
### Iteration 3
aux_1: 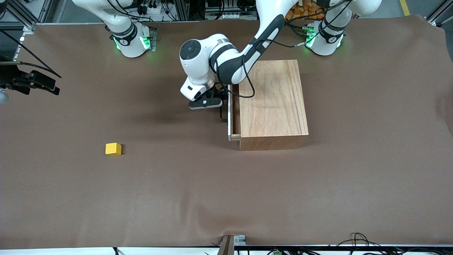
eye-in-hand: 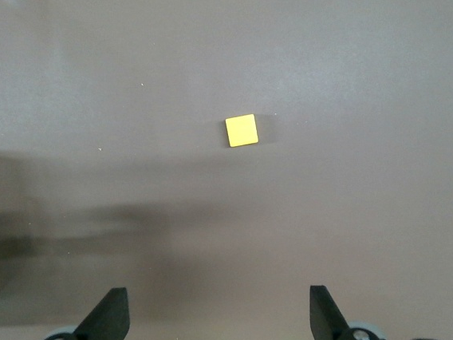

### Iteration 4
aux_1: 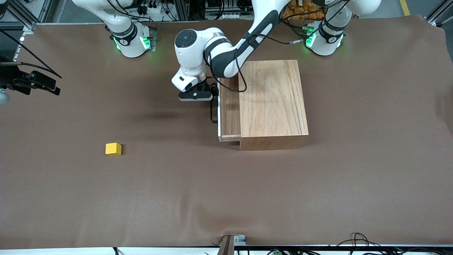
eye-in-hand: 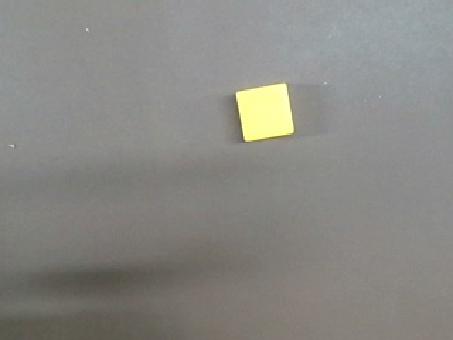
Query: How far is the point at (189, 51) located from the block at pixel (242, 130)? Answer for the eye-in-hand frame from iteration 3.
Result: approx 17.6 centimeters
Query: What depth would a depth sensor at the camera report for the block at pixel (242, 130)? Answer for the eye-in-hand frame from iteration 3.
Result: Roughly 54.0 centimeters.
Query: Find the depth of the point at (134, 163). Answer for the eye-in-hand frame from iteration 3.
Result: I'd say 61.3 centimeters.
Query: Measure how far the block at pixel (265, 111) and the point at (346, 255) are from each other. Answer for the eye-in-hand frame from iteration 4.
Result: I'd say 18.6 centimeters.
